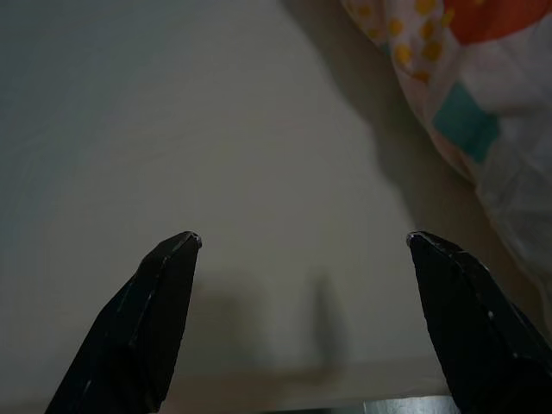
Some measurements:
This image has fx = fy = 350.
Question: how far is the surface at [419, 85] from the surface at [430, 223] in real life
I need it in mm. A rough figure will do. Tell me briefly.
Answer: They're about 81 mm apart.

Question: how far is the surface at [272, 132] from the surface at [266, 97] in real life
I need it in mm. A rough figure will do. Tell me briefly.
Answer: They're about 38 mm apart.

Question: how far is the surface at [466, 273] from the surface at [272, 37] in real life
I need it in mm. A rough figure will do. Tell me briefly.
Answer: They're about 306 mm apart.

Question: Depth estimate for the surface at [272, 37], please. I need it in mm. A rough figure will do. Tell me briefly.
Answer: Roughly 327 mm.

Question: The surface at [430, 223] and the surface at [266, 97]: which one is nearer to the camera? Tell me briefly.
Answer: The surface at [430, 223].

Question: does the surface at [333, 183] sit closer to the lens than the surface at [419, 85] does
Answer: Nope.

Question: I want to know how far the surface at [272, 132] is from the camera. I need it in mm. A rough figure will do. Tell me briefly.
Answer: 274 mm.

